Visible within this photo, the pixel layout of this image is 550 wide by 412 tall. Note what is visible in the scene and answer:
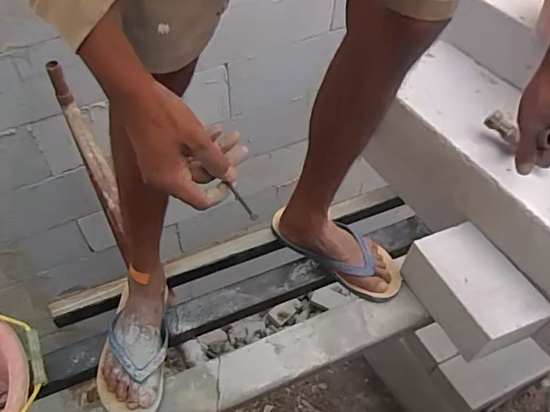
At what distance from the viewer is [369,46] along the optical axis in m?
0.606

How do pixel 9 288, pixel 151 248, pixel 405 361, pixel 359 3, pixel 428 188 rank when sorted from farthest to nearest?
pixel 405 361 → pixel 9 288 → pixel 428 188 → pixel 151 248 → pixel 359 3

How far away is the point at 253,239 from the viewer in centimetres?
98.1

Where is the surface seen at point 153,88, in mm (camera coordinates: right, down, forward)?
(-111, -102, 432)

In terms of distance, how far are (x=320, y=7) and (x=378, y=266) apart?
948 mm

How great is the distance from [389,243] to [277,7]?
0.866m

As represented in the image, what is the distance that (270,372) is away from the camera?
788mm

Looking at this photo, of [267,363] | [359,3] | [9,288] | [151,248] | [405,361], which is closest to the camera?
[359,3]

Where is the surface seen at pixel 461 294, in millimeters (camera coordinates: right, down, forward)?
(299, 150, 792)

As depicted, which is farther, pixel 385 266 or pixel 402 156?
pixel 402 156

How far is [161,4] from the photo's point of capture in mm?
462

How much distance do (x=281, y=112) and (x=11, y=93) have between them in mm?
832

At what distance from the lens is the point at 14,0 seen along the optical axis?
1.190 meters

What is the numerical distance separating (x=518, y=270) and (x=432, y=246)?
0.137 meters

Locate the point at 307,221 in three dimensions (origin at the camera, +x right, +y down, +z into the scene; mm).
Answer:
(55, 33, 846)

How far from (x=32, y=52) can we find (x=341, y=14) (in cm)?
90.3

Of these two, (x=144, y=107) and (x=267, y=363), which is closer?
(x=144, y=107)

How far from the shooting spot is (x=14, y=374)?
0.563 m

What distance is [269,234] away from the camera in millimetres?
986

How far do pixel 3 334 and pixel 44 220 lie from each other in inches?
45.95

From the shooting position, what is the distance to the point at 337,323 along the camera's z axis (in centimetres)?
84.6

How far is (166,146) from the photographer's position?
17.16 inches

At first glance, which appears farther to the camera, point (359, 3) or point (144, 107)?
point (359, 3)
